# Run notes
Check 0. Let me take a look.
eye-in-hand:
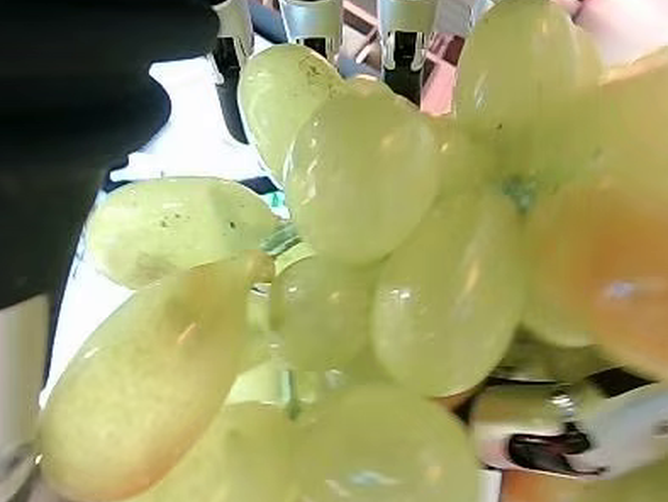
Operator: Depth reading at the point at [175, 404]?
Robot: approx. 76 millimetres
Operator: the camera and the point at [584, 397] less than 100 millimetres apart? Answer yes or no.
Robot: yes
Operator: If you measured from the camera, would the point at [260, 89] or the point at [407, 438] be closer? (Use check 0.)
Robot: the point at [407, 438]
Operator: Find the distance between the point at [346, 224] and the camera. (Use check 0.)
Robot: approx. 77 millimetres
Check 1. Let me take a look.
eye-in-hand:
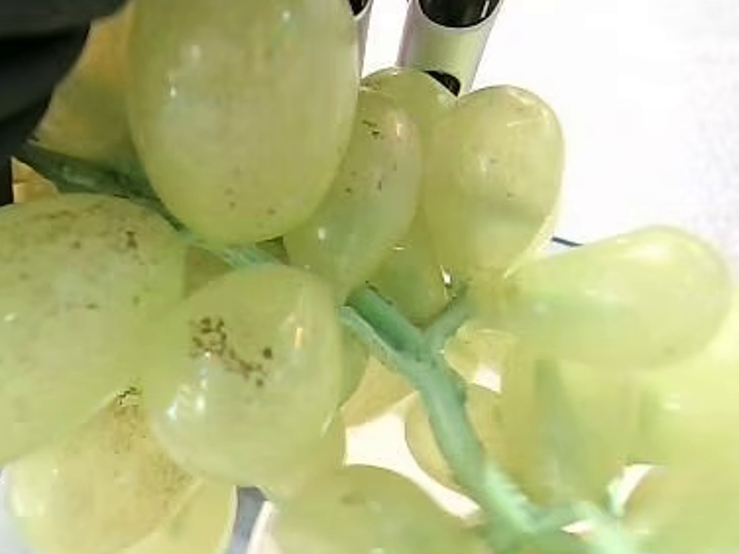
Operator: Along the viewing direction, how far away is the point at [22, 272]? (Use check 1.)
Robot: approx. 60 millimetres
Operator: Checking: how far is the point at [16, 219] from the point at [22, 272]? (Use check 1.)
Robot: approx. 6 millimetres
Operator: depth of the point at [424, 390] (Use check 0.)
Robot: approx. 84 millimetres
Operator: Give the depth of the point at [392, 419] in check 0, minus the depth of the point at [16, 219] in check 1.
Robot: 24 millimetres
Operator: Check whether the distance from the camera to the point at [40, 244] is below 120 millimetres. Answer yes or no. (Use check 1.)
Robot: yes
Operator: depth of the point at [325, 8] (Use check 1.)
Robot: approx. 70 millimetres
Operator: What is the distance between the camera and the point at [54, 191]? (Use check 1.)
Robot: approx. 79 millimetres
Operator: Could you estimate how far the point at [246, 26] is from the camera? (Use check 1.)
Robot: approx. 65 millimetres
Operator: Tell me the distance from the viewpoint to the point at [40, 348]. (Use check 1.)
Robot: approx. 60 millimetres
